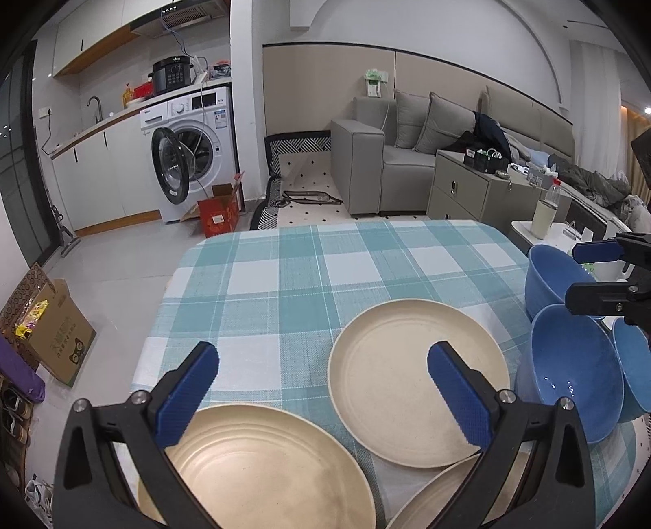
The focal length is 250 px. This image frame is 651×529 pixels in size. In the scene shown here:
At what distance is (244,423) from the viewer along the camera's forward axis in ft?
0.61

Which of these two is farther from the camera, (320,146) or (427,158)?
(320,146)

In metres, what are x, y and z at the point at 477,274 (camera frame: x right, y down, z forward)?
(0.263, 0.007, 0.370)

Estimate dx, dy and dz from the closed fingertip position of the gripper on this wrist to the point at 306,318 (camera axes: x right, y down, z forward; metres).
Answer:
(-0.021, 0.025, 0.178)

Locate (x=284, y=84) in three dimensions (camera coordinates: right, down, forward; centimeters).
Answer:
(-30.1, -143.5, 151.6)

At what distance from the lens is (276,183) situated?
1.94 m

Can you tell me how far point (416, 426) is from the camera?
0.19 m

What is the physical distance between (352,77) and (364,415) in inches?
83.30

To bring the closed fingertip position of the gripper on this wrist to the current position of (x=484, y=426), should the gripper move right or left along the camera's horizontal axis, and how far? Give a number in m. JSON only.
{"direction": "right", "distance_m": 0.054}

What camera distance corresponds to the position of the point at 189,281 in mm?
361

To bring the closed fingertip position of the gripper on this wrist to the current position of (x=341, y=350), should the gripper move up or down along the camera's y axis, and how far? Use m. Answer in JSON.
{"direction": "down", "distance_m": 0.048}

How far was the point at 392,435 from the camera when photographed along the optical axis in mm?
190

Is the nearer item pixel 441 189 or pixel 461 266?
pixel 461 266

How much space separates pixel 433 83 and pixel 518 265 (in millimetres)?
2051

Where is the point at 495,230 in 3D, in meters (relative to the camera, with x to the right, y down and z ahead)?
(0.413, -0.096, 0.492)

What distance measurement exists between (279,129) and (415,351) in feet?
6.54

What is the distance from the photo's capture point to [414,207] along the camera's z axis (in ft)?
4.83

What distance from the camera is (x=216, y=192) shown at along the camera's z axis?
4.631 feet

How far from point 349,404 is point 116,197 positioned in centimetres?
215.1

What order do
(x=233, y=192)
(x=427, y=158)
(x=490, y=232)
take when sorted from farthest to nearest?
(x=427, y=158)
(x=233, y=192)
(x=490, y=232)

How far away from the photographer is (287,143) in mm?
1819

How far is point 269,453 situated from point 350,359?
13.1 centimetres

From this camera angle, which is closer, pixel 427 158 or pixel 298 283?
pixel 298 283

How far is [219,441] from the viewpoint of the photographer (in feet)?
0.57

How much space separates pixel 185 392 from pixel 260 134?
67.69 inches

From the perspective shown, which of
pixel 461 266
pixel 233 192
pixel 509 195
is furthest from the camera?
pixel 233 192

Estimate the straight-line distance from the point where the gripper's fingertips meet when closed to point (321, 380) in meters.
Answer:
0.14
